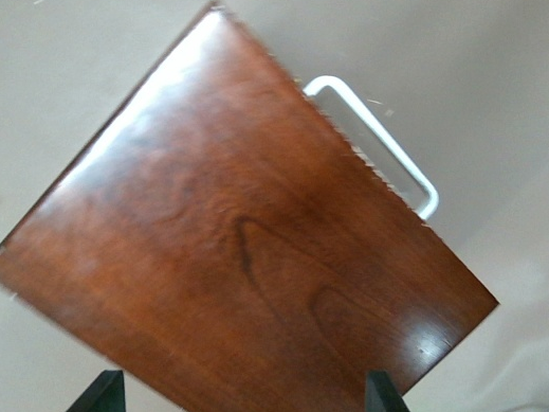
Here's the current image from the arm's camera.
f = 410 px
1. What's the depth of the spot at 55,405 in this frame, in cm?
55.1 cm
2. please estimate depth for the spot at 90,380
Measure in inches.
21.7 in
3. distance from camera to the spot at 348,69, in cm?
50.4 cm
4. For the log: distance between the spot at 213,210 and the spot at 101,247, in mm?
87 mm
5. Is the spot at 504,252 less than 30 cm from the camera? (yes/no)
no
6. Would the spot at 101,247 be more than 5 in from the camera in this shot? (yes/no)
yes
